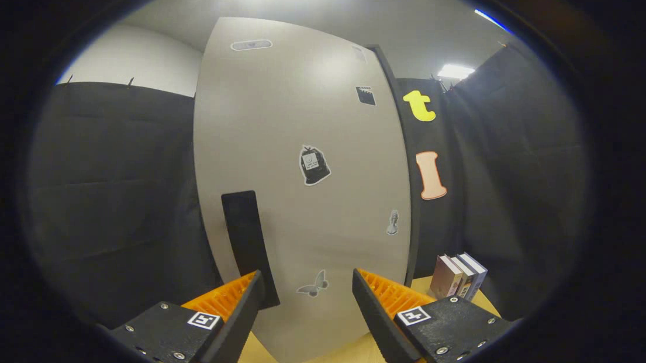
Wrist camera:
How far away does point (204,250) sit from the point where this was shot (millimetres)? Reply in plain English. Roughly 918 millimetres.
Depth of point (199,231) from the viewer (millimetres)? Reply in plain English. 931 millimetres.
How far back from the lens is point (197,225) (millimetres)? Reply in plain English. Roughly 937 millimetres.
